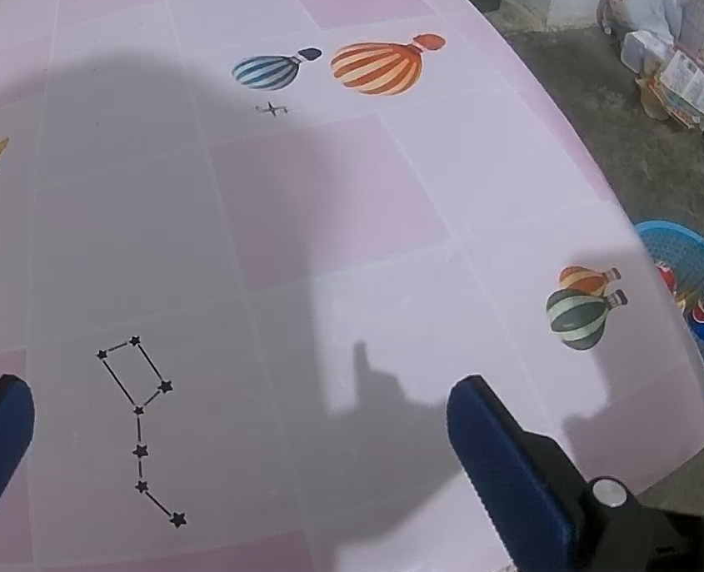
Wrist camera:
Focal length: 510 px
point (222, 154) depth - 0.260 metres.
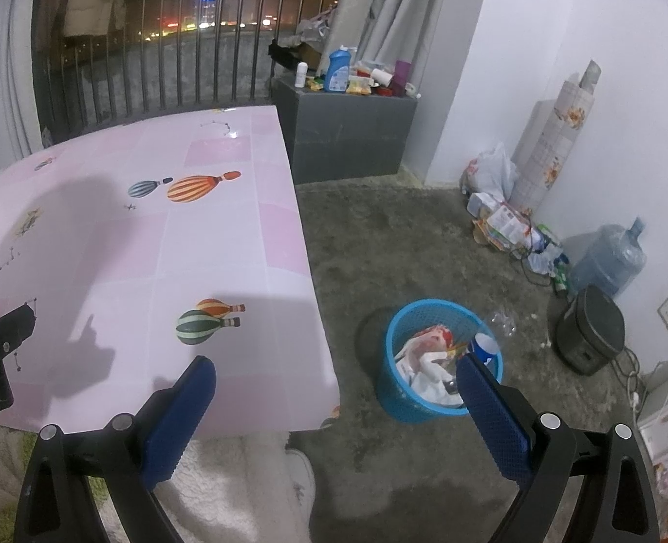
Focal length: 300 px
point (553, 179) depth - 1.089 metres.
